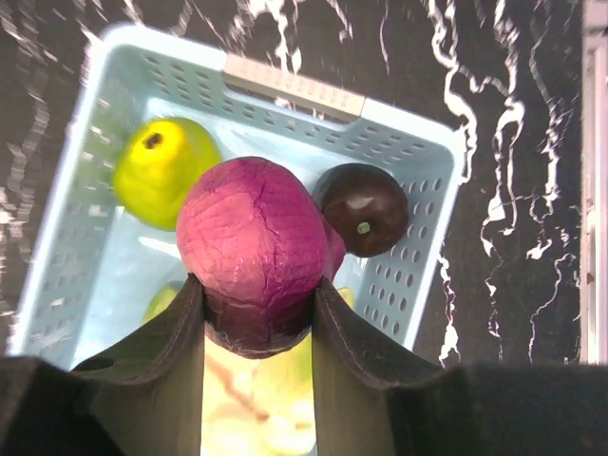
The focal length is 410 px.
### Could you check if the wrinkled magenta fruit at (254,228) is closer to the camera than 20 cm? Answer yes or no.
Yes.

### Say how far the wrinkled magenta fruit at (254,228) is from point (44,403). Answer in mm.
88

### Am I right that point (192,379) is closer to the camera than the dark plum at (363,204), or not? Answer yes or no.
Yes.

